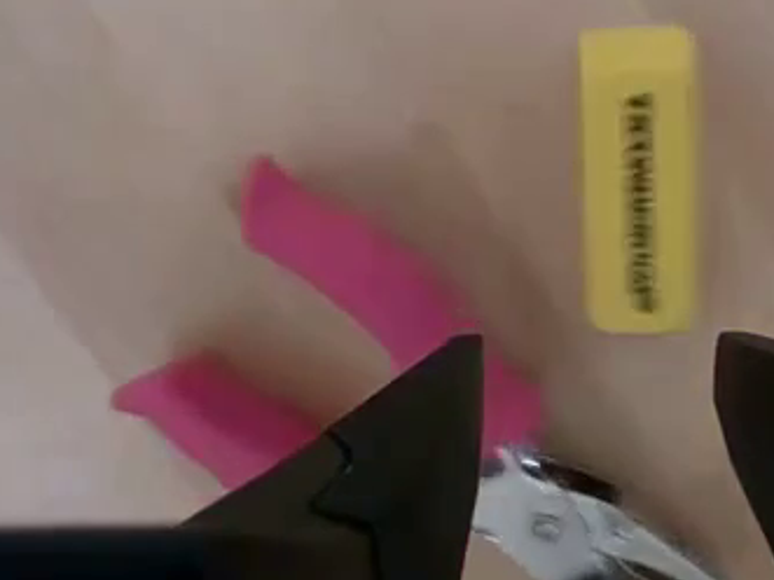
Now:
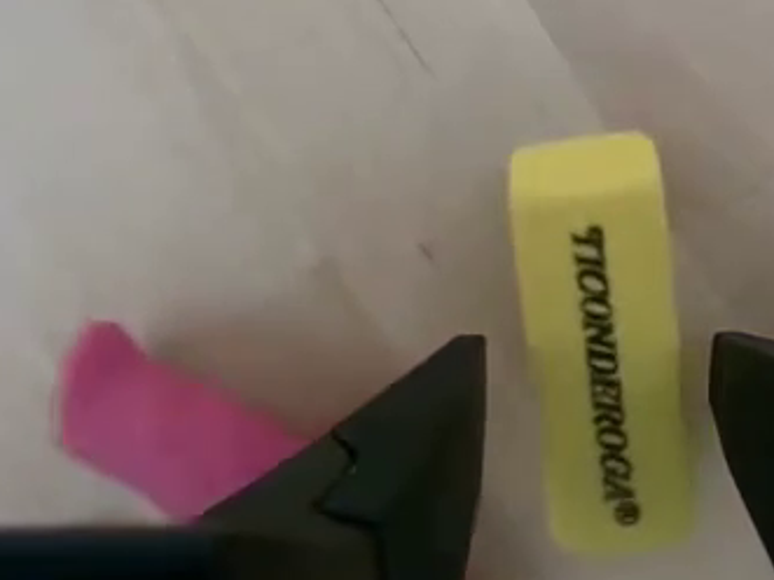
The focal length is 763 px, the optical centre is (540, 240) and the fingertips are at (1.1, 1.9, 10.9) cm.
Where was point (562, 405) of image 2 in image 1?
[604, 225]
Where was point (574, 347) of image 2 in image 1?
[619, 182]
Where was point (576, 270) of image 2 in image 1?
[628, 125]
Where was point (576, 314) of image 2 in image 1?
[624, 158]
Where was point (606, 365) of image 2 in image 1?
[644, 196]
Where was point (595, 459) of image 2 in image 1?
[627, 264]
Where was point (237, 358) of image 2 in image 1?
[362, 188]
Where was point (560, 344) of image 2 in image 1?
[608, 181]
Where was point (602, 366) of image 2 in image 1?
[641, 196]
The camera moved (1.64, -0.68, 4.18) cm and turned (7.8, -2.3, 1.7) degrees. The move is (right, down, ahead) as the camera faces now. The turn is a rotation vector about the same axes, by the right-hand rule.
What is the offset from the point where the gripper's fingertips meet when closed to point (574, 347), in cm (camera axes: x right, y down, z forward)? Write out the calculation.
In image 1: (619, 182)
Lens distortion: small
Corrected for the turn = (619, 182) rotated by (-7.8, 2.3, -1.7) degrees = (650, 283)
Shift in x = 650 − 574 = 76 px
Pixels from centre = 650 − 540 = 110 px
Depth = (focal length × move right − pixels from centre × move ahead) / shift = (763 × 1.64 − 110 × 4.18) / 76 = (1251.32 − 459.8) / 76 = 791.52 / 76 = 10.4 cm
Right of the camera = (x − centre x) × depth / focal length = (574 − 540) × 10.4 / 763 = 0.5 cm
Down from the camera = (y − centre y) × depth / focal length = (347 − 240) × 10.4 / 763 = 1.5 cm
Offset = (right, down, depth) − fingertips = (0.5, 1.5, 10.4) − (1.1, 1.9, 10.9) = (-0.6, -0.4, -0.5) cm
Would the fingertips close on that exact spot? yes
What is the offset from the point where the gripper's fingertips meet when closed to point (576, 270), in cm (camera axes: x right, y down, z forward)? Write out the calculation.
In image 1: (628, 125)
Lens distortion: small
Corrected for the turn = (628, 125) rotated by (-7.8, 2.3, -1.7) degrees = (656, 226)
Shift in x = 656 − 576 = 80 px
Pixels from centre = 656 − 540 = 116 px
Depth = (focal length × move right − pixels from centre × move ahead) / shift = (763 × 1.64 − 116 × 4.18) / 80 = (1251.32 − 484.88) / 80 = 766.44 / 80 = 9.6 cm
Right of the camera = (x − centre x) × depth / focal length = (576 − 540) × 9.6 / 763 = 0.5 cm
Down from the camera = (y − centre y) × depth / focal length = (270 − 240) × 9.6 / 763 = 0.4 cm
Offset = (right, down, depth) − fingertips = (0.5, 0.4, 9.6) − (1.1, 1.9, 10.9) = (-0.6, -1.5, -1.3) cm
Would the fingertips close on that exact spot? no
